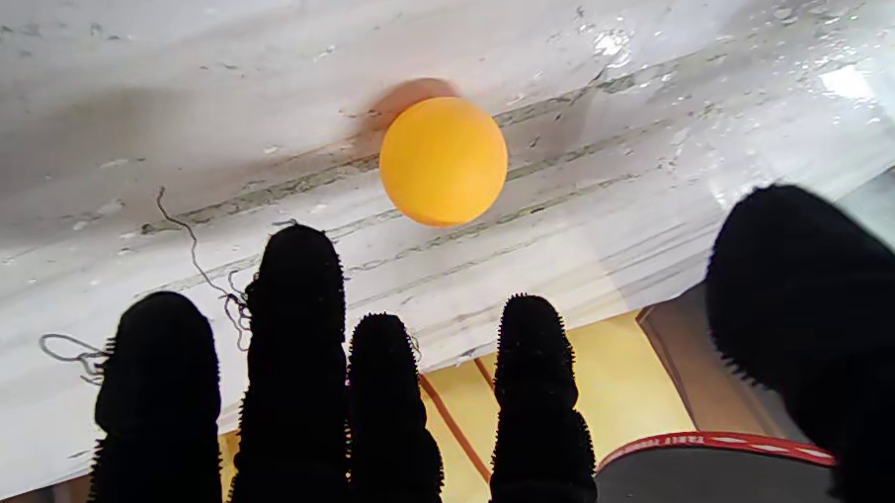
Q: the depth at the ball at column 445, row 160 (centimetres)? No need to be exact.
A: The camera is 15 centimetres from the ball at column 445, row 160.
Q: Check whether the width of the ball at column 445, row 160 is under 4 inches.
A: yes
